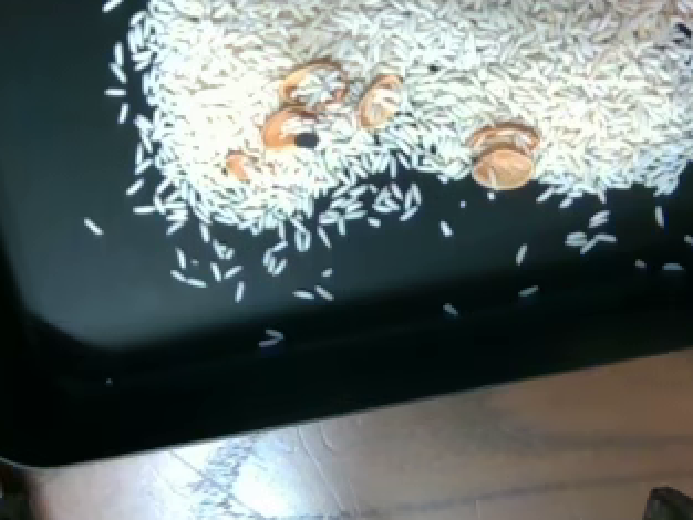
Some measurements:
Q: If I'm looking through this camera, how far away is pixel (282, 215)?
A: Its depth is about 0.230 m.
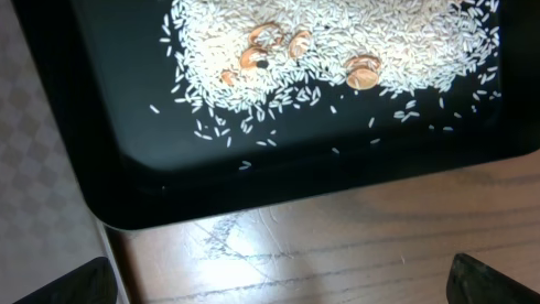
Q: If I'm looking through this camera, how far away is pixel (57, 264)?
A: Its depth is about 0.254 m.
